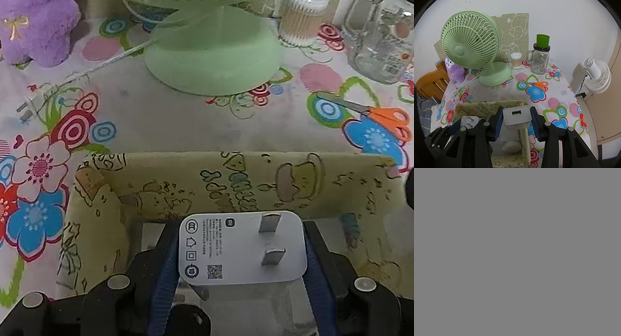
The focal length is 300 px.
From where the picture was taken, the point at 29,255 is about 22.6 centimeters away.
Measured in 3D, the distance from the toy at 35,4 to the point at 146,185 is 28.4 centimeters.
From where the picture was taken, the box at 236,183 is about 17.9 centimeters away.
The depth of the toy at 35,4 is 27.6 centimeters.
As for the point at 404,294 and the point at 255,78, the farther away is the point at 255,78.
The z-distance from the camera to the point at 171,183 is 17.8 centimeters.
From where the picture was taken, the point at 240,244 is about 10.6 centimeters away.
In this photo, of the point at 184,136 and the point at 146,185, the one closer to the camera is the point at 146,185.
